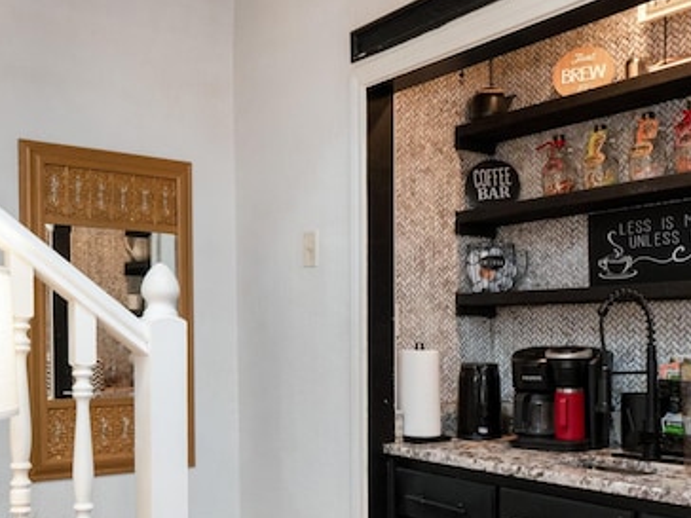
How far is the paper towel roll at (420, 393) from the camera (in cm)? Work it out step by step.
Endpoints: (418, 347), (420, 439)
Physical span: about 30.8 cm
Span in the image = sqrt((420 - 418)^2 + (439 - 347)^2) = 92 px
Focal length: about 840 px
Distance = focal length * physical span / span in the image = 840 * 30.8 / 92 = 281.2 cm
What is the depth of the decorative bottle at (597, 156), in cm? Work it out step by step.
Endpoints: (600, 123), (600, 186)
Physical span: about 20.7 cm
Span in the image = 186 - 123 = 63 px
Distance = focal length * physical span / span in the image = 840 * 20.7 / 63 = 276.0 cm
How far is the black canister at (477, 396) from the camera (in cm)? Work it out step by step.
Endpoints: (479, 362), (479, 439)
Physical span: about 26.8 cm
Span in the image = 439 - 362 = 77 px
Distance = focal length * physical span / span in the image = 840 * 26.8 / 77 = 292.4 cm
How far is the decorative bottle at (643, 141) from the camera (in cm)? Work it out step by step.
Endpoints: (642, 113), (649, 178)
Physical span: about 20.6 cm
Span in the image = sqrt((649 - 642)^2 + (178 - 113)^2) = 65 px
Distance = focal length * physical span / span in the image = 840 * 20.6 / 65 = 266.2 cm
